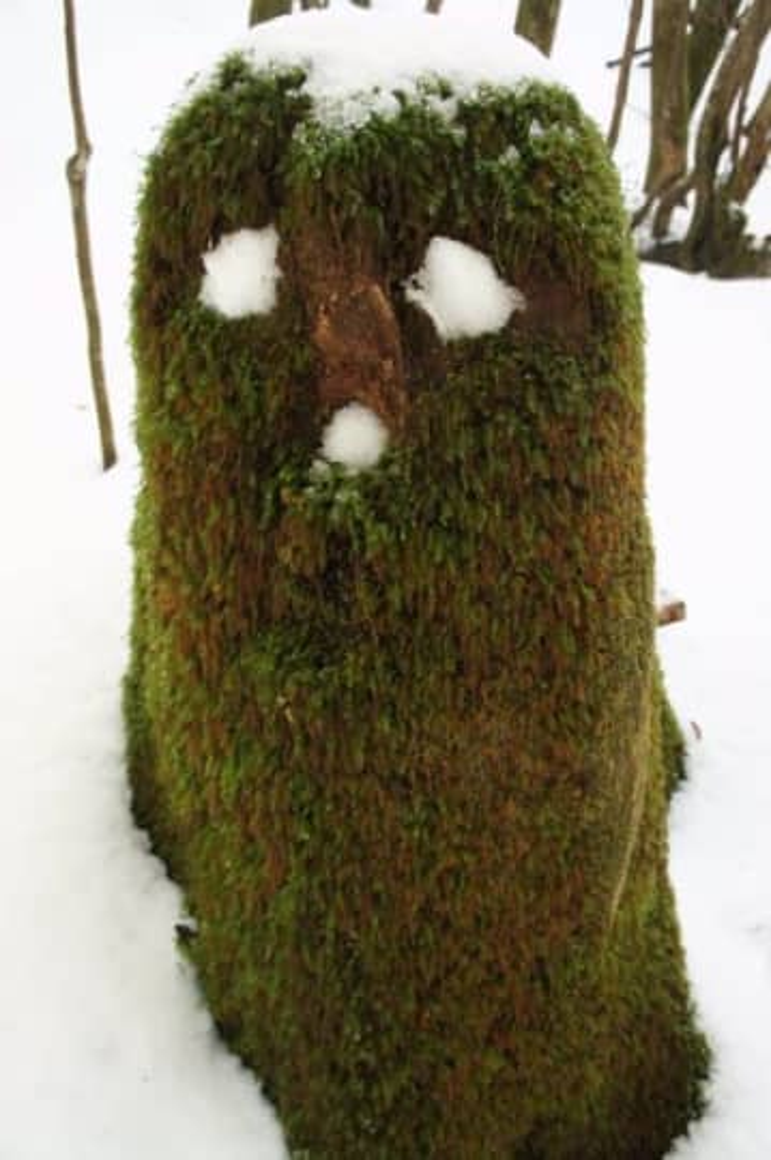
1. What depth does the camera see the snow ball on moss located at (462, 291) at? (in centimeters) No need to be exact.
~86 centimeters
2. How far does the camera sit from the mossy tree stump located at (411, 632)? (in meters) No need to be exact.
~0.91 meters
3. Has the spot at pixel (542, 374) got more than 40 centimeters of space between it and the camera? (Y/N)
Y
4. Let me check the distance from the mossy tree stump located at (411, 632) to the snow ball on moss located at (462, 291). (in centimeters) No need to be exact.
~23 centimeters
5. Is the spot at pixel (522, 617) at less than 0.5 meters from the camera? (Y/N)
N
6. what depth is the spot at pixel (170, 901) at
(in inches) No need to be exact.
~46 inches
